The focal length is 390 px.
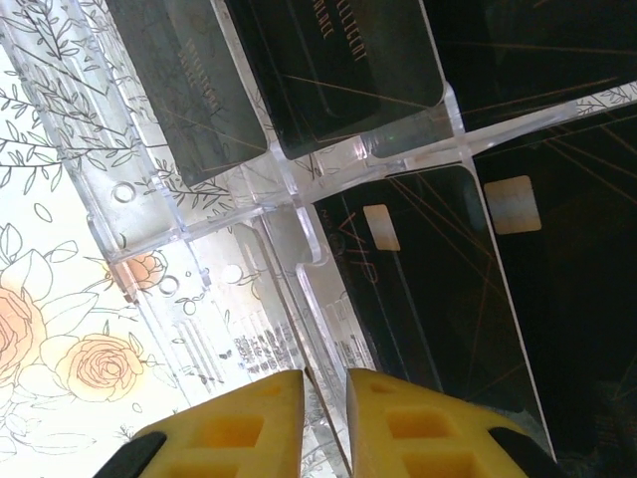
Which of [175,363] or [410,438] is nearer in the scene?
[410,438]

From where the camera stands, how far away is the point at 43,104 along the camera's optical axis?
0.418ft

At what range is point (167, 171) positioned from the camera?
0.140m

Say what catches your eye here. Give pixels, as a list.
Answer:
- clear plastic rack (149, 199)

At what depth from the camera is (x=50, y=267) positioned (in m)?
0.133

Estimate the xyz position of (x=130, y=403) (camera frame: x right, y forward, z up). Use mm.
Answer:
(-72, 146, -63)

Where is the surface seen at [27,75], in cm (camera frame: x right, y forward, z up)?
(-9.6, 12.5, 5.3)

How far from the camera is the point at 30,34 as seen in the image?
0.124m

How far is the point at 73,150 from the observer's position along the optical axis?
0.430 feet

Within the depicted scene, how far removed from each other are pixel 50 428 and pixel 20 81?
12.1 centimetres

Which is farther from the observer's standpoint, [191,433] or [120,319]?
[120,319]

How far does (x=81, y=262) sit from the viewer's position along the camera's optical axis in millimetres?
136

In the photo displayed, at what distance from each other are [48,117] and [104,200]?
0.104 ft

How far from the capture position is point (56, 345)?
0.449 ft

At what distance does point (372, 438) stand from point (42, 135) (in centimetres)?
13.8

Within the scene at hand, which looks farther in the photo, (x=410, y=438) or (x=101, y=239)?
(x=101, y=239)

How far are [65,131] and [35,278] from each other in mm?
51

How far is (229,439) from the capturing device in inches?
2.84
